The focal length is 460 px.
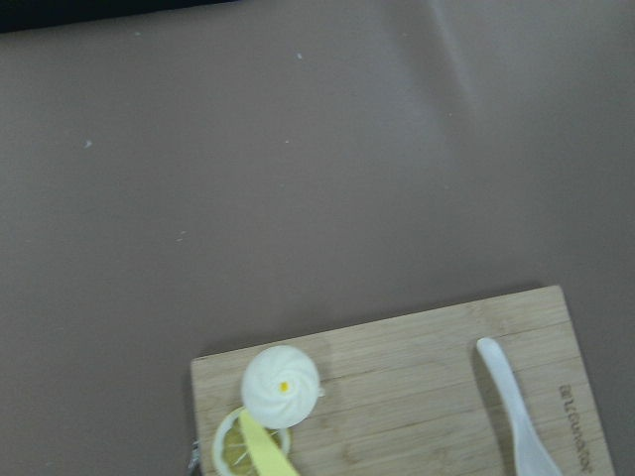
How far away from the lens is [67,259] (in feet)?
1.281

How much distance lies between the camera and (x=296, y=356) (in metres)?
0.347

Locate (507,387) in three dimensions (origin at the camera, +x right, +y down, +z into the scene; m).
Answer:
(0.158, 0.122, 0.385)

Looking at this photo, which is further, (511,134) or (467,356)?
(511,134)

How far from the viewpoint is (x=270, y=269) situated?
407 mm

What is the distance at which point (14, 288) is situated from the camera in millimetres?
380

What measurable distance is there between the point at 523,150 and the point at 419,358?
0.239 meters

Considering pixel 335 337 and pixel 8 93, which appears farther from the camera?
pixel 8 93

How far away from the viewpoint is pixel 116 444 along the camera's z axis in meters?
0.359

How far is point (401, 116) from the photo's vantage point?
45.9 centimetres

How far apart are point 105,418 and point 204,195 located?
0.656 feet

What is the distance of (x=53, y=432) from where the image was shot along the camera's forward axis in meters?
0.356

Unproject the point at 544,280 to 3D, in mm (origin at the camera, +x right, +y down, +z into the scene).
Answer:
(212, 37, 432)

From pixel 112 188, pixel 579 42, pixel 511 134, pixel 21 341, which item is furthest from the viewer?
pixel 579 42

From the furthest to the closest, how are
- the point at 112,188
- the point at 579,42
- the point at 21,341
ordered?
the point at 579,42, the point at 112,188, the point at 21,341

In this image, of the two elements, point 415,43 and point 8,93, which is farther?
point 415,43

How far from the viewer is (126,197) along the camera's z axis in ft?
1.342

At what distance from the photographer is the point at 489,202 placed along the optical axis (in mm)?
446

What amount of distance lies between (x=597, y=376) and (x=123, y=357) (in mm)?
413

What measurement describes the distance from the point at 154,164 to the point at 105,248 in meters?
0.087

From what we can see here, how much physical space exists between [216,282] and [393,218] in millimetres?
171

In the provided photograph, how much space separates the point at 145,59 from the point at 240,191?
0.538 feet

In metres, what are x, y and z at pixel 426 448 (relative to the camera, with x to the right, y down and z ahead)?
(0.086, 0.167, 0.369)
